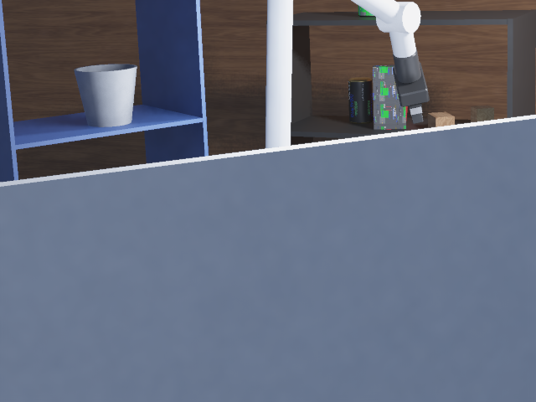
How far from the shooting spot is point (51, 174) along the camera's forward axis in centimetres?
474.4

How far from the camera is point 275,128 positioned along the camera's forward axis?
6.182ft

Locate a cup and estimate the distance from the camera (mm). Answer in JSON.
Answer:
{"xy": [107, 93], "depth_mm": 1579}

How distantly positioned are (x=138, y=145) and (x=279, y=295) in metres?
3.31

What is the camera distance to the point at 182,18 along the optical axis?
1.64m

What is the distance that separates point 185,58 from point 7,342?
0.60 metres

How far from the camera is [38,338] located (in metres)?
1.18

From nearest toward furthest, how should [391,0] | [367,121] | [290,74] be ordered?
[290,74]
[391,0]
[367,121]

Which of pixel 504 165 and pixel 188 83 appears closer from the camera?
pixel 504 165

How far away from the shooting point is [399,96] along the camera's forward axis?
208.7 centimetres

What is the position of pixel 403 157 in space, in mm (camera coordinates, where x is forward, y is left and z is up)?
(1314, -150, 48)

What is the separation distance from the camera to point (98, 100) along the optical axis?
158.4cm

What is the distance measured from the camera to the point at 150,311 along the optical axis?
4.025 ft

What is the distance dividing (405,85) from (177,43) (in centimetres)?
57.9

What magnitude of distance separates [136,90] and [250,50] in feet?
1.68

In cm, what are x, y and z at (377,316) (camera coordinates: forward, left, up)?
(134.1, -12.3, -13.1)

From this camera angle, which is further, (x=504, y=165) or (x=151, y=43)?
(x=151, y=43)

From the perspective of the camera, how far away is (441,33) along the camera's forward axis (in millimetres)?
3948
